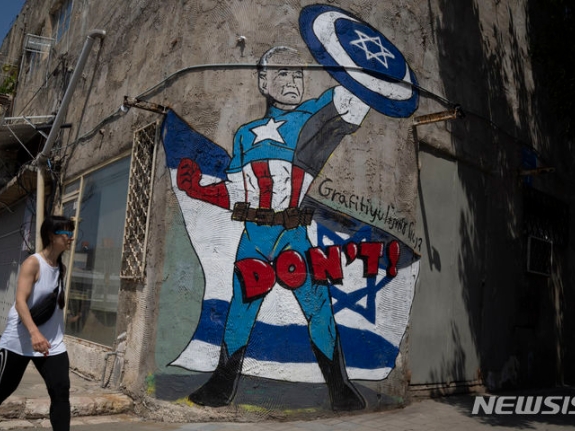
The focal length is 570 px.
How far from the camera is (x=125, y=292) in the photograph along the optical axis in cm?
667

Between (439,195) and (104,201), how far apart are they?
460 centimetres

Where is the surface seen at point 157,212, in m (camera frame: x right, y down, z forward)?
(-1.43, -0.03, 6.21)

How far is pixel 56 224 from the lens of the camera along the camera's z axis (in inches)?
151

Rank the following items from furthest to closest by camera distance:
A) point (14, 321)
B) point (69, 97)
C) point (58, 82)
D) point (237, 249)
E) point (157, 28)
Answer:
point (58, 82) > point (69, 97) > point (157, 28) > point (237, 249) > point (14, 321)

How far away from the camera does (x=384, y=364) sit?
645 centimetres

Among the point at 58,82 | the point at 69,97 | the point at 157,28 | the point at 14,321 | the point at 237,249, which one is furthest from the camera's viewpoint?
the point at 58,82

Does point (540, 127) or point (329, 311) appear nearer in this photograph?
point (329, 311)

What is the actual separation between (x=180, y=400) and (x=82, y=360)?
254 centimetres

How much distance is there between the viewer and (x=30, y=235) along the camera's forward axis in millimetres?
11401

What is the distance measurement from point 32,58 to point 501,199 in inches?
457

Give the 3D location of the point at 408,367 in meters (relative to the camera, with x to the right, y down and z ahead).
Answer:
(1.45, 1.82, 6.79)

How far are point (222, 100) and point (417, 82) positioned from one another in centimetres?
268

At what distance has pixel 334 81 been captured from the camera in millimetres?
6570

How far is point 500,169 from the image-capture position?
28.8 ft

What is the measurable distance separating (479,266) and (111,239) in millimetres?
5167

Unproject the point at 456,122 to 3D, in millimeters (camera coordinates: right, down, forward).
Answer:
(2371, -1305, 7970)

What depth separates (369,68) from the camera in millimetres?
6824

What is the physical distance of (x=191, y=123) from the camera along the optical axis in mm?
6184

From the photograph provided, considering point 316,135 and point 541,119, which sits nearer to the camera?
point 316,135

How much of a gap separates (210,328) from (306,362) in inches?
41.9

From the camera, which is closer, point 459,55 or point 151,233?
point 151,233

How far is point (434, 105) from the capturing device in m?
7.52
